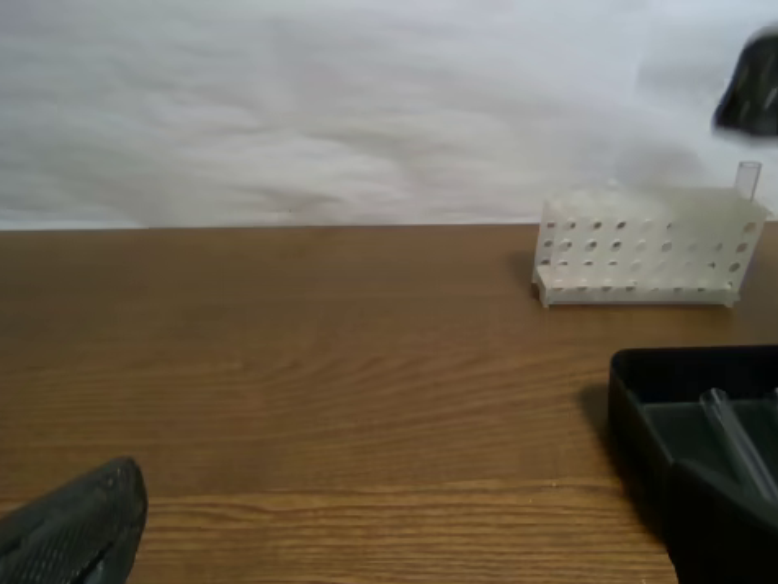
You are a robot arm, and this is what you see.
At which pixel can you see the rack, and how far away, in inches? (643,246), 18.0 inches
